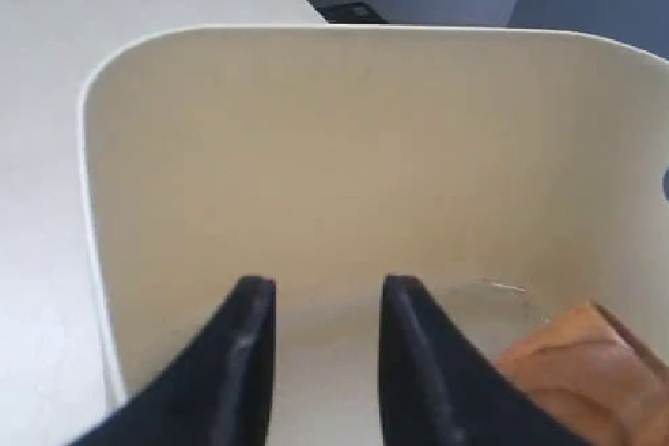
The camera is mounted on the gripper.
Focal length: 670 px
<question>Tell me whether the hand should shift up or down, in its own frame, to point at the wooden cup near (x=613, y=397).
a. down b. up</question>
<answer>a. down</answer>
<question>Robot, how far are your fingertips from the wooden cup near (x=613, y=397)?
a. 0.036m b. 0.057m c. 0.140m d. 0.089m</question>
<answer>c. 0.140m</answer>
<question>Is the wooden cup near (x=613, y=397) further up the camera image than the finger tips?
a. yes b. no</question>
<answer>b. no</answer>
